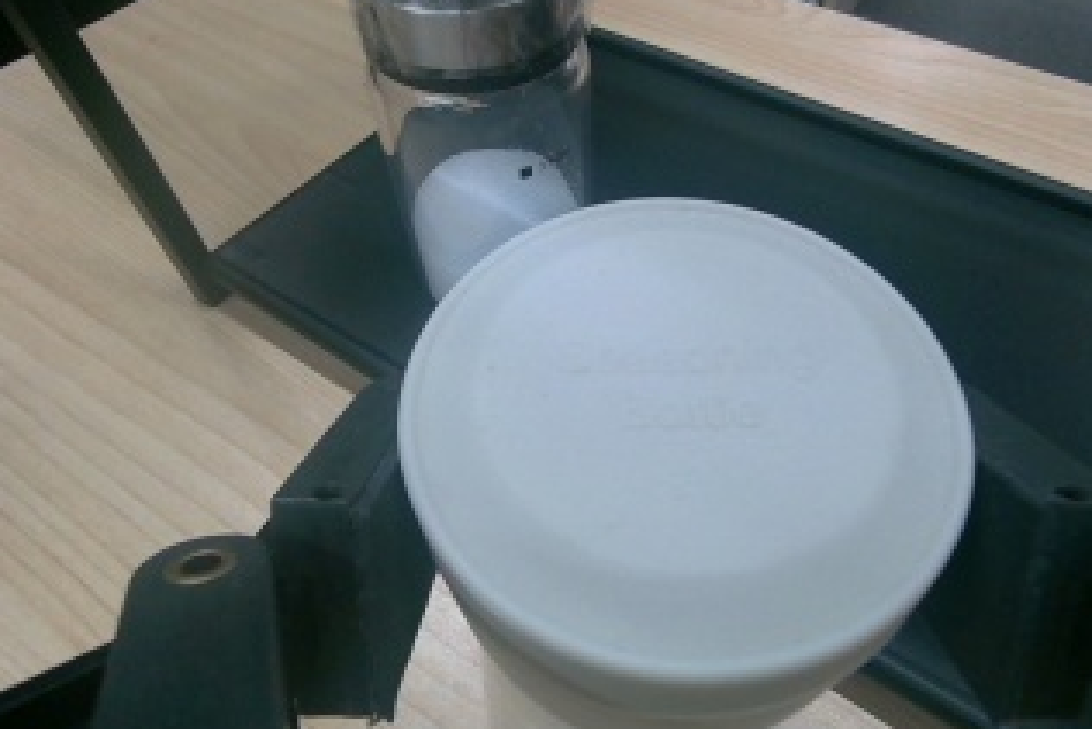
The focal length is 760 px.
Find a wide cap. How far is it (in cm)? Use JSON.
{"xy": [685, 433], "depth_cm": 7.8}
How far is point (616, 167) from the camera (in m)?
0.389
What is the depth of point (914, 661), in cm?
23.8
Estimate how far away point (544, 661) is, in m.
0.069
